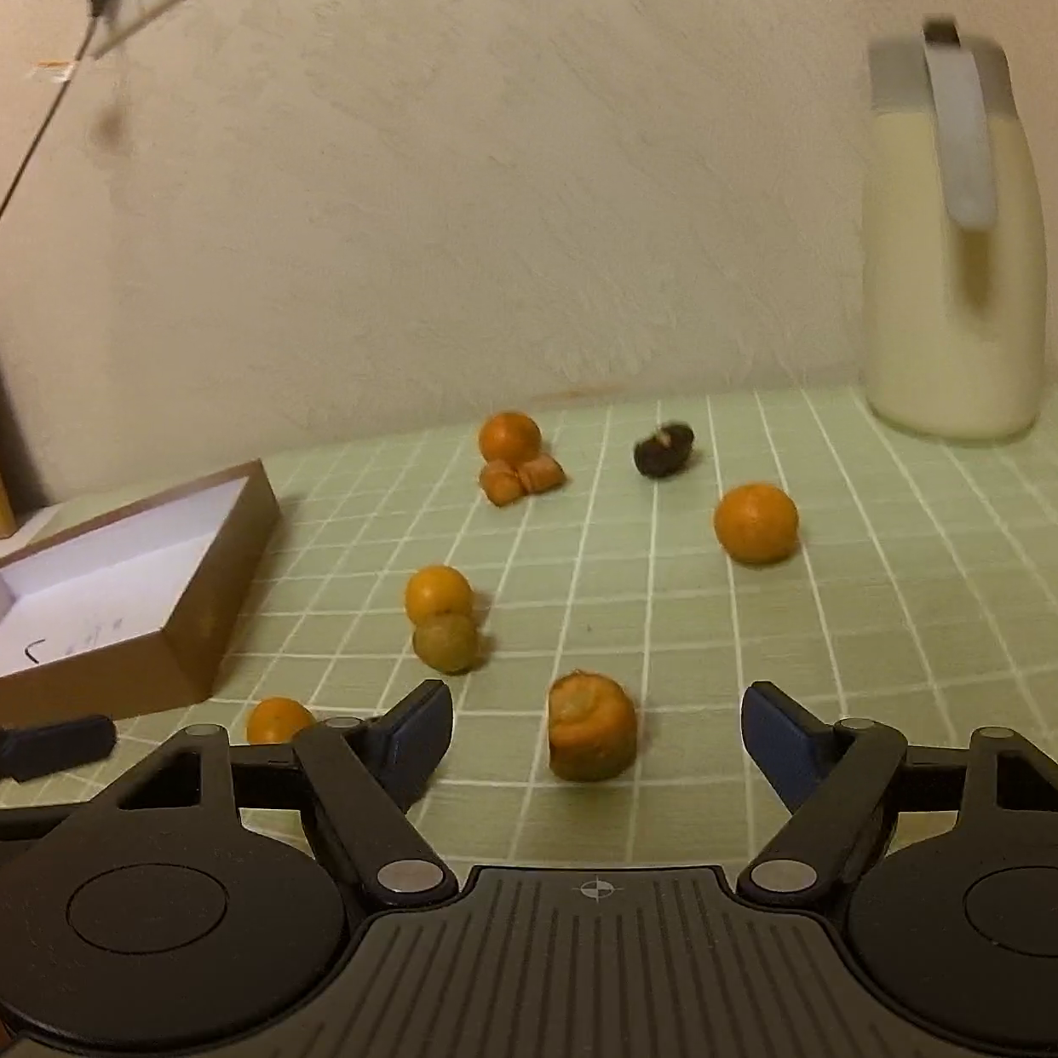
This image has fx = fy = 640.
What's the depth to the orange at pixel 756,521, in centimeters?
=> 28.4 centimeters.
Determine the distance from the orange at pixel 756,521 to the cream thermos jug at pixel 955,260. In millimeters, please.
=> 206 millimeters.
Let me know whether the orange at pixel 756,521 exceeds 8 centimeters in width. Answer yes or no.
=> No.
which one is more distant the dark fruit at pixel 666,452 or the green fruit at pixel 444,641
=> The dark fruit.
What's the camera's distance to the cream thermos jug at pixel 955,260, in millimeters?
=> 302 millimeters.
